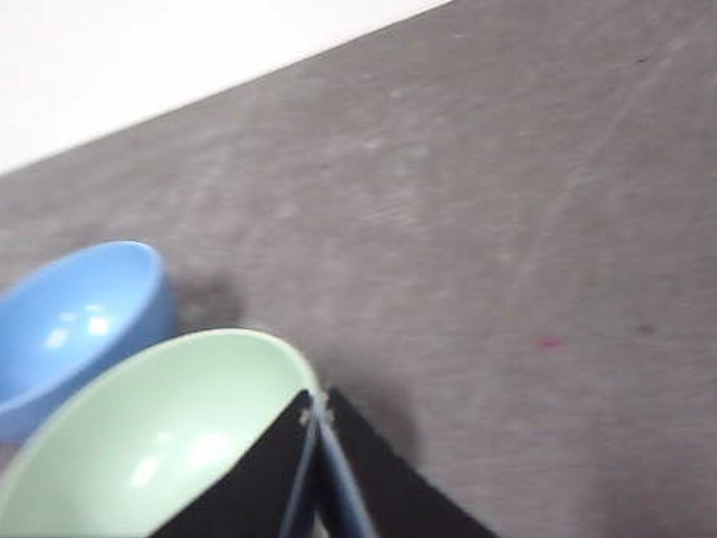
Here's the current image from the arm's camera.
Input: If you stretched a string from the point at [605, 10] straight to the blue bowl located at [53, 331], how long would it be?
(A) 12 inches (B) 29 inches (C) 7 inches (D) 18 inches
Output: D
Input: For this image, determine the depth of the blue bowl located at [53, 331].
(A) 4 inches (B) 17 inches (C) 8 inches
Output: B
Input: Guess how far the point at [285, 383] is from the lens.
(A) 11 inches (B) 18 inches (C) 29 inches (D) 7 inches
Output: A
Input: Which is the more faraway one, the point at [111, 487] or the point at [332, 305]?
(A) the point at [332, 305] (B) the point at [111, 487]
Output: A
